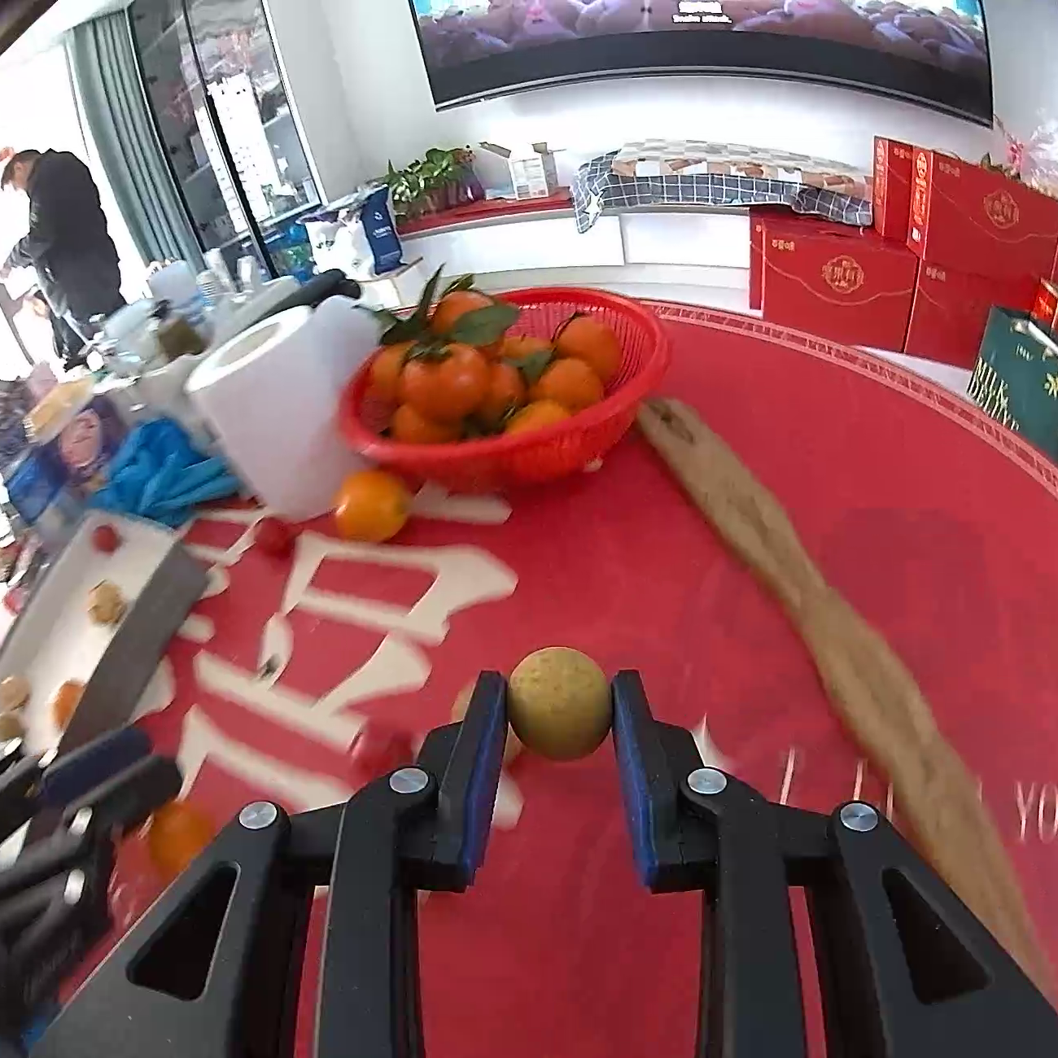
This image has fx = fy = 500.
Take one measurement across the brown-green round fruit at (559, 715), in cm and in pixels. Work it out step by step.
Real size ≈ 2.7 cm
Edge pixels: (559, 646), (559, 761)
Apparent size = 761 − 646 = 115 px
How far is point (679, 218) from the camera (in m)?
1.183
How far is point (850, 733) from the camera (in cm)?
14.2
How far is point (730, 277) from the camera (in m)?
1.289
